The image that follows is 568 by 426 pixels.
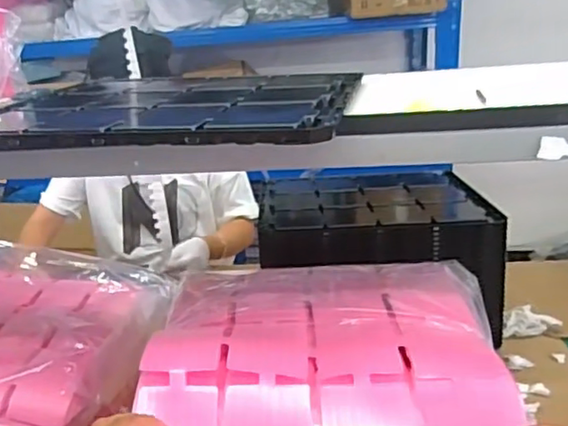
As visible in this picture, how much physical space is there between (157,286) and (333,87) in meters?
0.403

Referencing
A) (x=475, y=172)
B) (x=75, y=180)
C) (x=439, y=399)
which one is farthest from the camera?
(x=475, y=172)

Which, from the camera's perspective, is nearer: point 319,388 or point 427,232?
point 319,388

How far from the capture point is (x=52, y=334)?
0.753 meters

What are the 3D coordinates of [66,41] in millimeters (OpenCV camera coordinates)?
(-838, -663, 2220)

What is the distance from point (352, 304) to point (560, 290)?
77.0cm

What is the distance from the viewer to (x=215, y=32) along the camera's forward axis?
2246 millimetres

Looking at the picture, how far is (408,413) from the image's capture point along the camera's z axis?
19.86 inches

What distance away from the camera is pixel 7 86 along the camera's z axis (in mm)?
822

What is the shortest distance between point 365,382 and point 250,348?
11.1cm

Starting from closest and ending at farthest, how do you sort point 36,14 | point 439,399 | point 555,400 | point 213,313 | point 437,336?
1. point 439,399
2. point 437,336
3. point 213,313
4. point 555,400
5. point 36,14

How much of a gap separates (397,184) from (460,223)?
265 mm

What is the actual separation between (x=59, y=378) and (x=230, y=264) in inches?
37.43

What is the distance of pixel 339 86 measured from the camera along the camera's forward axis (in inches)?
26.60

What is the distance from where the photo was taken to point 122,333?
767 millimetres

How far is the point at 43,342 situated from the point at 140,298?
153mm

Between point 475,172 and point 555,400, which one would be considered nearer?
point 555,400

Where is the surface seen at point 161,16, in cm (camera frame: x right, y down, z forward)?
(-45.5, -73.2, 219.5)

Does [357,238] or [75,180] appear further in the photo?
[75,180]

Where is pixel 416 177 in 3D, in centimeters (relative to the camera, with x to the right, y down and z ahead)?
(25.3, -6.9, 124.0)

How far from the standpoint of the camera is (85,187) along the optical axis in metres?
1.406

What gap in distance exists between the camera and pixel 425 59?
2.709m

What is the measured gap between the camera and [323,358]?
1.866ft
